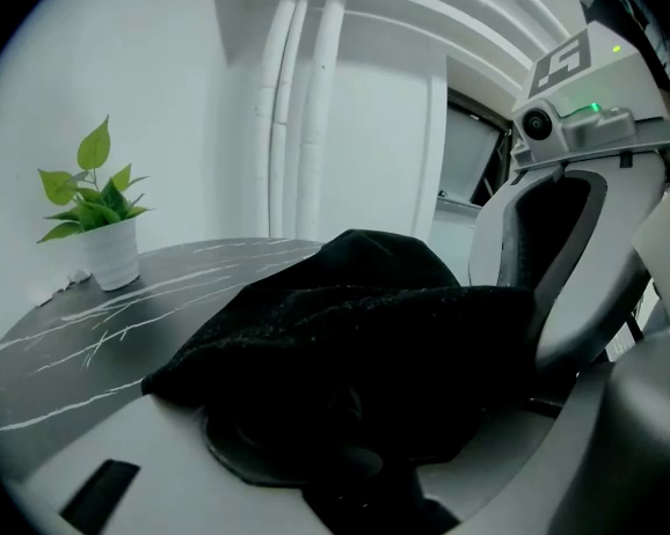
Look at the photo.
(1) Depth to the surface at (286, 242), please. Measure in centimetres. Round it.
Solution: About 43 centimetres.
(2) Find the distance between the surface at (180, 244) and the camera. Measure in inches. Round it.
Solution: About 15 inches.
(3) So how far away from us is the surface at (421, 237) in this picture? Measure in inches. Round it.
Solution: About 36 inches.
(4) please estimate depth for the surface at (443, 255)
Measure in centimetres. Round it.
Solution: About 119 centimetres.
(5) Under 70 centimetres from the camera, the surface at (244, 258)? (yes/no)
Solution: Yes.
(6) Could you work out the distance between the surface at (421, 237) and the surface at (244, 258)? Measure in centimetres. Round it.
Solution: About 90 centimetres.
